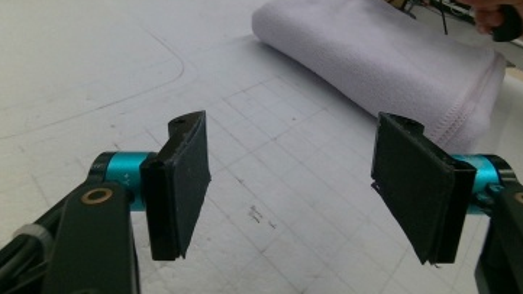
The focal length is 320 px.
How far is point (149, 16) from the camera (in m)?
0.290
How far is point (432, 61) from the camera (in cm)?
25.5
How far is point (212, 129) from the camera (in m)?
0.194
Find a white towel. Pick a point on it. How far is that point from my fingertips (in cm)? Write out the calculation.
Where the fingertips would meet: at (289, 137), depth ~ 11.2 cm
White towel: at (413, 74), depth ~ 21.9 cm
Ahead = object depth - fingertip depth = 21.9 - 11.2 = 10.7 cm
Right of the fingertips ~ 9.7 cm
Down from the fingertips ~ -3.8 cm
Total distance = sqrt(ahead**2 + right**2 + down**2) = sqrt(10.7**2 + 9.7**2 + (-3.8)**2) = 14.9 cm
